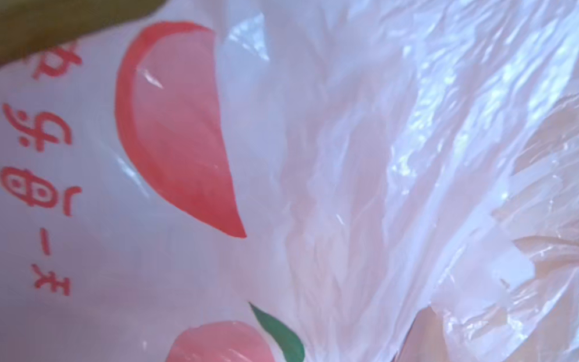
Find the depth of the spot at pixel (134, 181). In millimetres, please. Approximately 137 millimetres.
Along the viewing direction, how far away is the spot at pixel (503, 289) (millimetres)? 179 millimetres, roughly.
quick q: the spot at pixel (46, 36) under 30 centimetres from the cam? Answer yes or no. yes
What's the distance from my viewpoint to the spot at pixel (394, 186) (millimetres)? Close to 121 millimetres.
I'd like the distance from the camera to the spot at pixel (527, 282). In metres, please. 0.175 metres from the camera.
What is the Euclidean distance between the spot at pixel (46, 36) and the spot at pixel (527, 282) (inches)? 10.7 inches or so.
